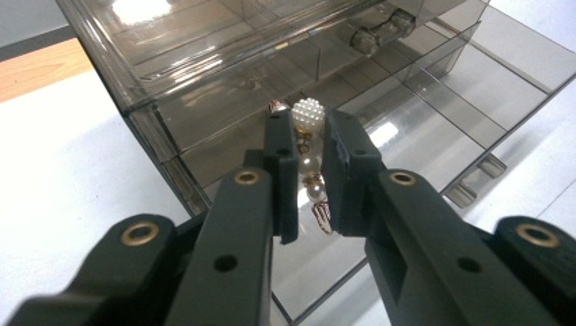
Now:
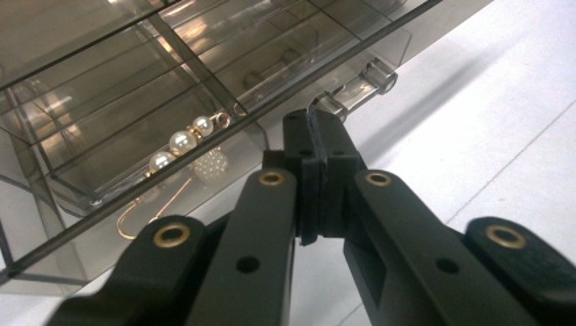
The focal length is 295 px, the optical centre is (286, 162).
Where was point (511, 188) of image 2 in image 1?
hidden
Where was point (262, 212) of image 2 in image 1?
on the gripper
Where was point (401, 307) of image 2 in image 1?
on the gripper
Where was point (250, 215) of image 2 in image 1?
on the gripper
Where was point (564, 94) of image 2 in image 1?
out of view
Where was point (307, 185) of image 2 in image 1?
on the gripper
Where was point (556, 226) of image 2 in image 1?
out of view
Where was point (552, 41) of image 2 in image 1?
out of view
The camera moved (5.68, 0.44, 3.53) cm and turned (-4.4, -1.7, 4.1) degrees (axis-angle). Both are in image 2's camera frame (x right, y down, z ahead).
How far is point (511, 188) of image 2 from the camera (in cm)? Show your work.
Match in image 1: hidden, so can't triangulate
Depth ≈ 13.5 cm
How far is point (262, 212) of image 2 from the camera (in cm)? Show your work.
Match in image 1: it moves with the camera, so can't triangulate
Depth ≈ 6.7 cm
